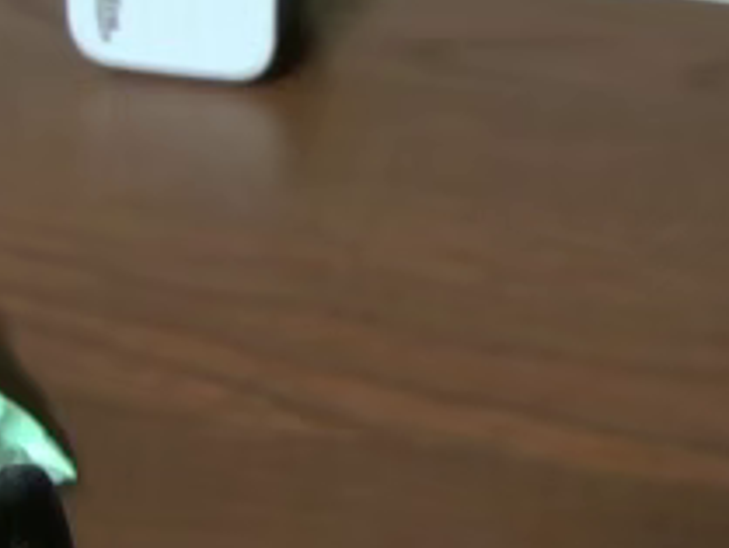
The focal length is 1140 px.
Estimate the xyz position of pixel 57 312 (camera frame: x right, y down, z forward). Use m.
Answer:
(-0.092, 0.011, 0.388)

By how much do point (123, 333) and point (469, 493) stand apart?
0.12 m

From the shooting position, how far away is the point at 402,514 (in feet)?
1.03

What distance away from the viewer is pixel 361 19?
557 millimetres

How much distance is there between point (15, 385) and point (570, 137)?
229 mm

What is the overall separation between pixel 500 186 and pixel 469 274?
5.7 cm

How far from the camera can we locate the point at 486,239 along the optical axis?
0.41m

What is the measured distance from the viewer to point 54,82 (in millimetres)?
508

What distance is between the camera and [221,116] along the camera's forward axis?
48.3 centimetres

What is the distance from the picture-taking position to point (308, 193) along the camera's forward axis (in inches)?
17.23

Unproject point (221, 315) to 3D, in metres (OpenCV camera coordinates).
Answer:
(-0.043, 0.012, 0.383)

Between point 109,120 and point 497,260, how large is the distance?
17.5cm

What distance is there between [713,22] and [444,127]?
17.9cm

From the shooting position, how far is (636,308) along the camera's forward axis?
0.38 m

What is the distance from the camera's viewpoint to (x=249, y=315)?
1.257ft

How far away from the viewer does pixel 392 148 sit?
462 mm

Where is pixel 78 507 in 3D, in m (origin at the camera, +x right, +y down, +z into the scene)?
(-0.071, 0.059, 0.324)
